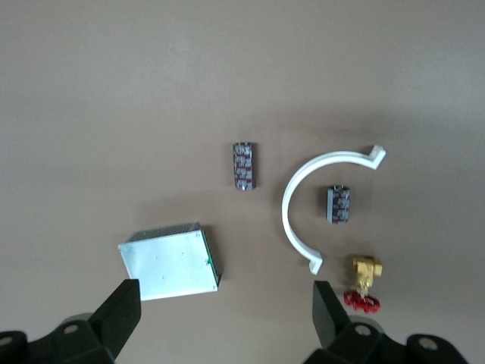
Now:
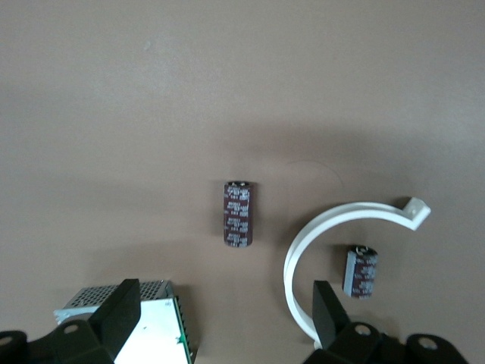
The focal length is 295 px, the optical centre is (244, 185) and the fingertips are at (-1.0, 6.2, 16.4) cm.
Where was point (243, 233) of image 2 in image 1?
[249, 179]
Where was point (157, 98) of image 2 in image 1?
[179, 85]
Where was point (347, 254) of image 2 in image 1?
[327, 191]
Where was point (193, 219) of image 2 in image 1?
[211, 173]
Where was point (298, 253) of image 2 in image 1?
[291, 191]
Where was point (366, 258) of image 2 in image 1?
[341, 192]
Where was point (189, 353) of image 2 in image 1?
[216, 274]
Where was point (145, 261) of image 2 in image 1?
[179, 208]
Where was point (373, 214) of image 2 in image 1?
[345, 159]
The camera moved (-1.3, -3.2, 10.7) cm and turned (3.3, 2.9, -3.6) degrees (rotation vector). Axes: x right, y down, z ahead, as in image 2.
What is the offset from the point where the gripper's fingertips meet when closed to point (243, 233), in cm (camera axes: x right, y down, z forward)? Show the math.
Same point in image 1: (249, 179)
Lens distortion: small
With the camera's turn undone = (249, 179) rotated by (-3.3, -2.9, 3.6) degrees = (234, 196)
Parallax in y = 196 - 233 = -37 px
Pixels from centre = 196 - 185 = 11 px
Depth = (focal length × move down - pixels from centre × move ahead) / parallax = (295 × (-3.2) - 11 × 10.7) / (-37) = (-944 - 117.7) / (-37) = -1061.7 / (-37) = 28.7 cm
Right of the camera = (x - centre x) × depth / focal length = (243 - 244) × 28.7 / 295 = -0.1 cm
Down from the camera = (y - centre y) × depth / focal length = (233 - 185) × 28.7 / 295 = 4.7 cm
From the fingertips = (right, down, depth) - fingertips = (-0.1, 4.7, 28.7) - (-1.0, 6.2, 16.4) = (0.9, -1.5, 12.3) cm
Between the fingers? no
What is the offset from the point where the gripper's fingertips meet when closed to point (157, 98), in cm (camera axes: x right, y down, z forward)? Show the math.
Same point in image 1: (179, 85)
Lens distortion: small, but there's too little parallax to triangulate reliably
Depth ≈ 28.7 cm
Right of the camera = (x - centre x) × depth / focal length = (157 - 244) × 28.7 / 295 = -8.5 cm
Down from the camera = (y - centre y) × depth / focal length = (98 - 185) × 28.7 / 295 = -8.5 cm
From the fingertips = (right, down, depth) - fingertips = (-8.5, -8.5, 28.7) - (-1.0, 6.2, 16.4) = (-7.5, -14.7, 12.3) cm
Between the fingers? no
